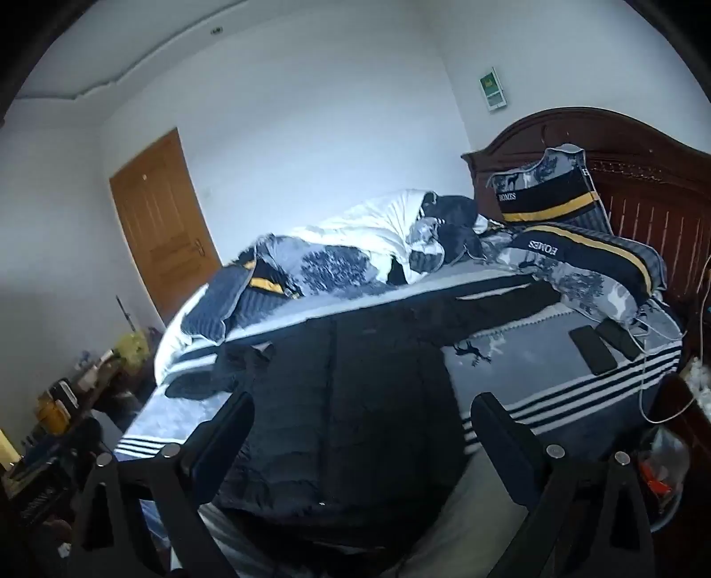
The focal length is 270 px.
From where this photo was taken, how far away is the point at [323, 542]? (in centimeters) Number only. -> 36.4
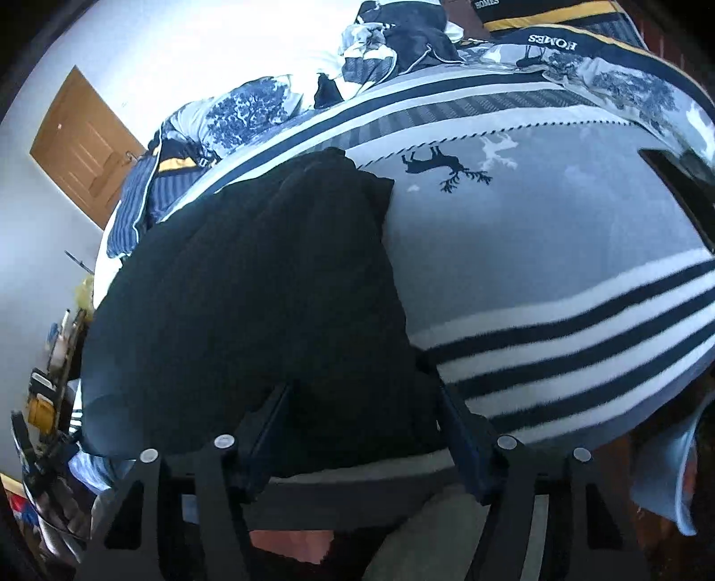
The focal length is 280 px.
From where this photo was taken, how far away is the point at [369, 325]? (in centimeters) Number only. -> 12.8
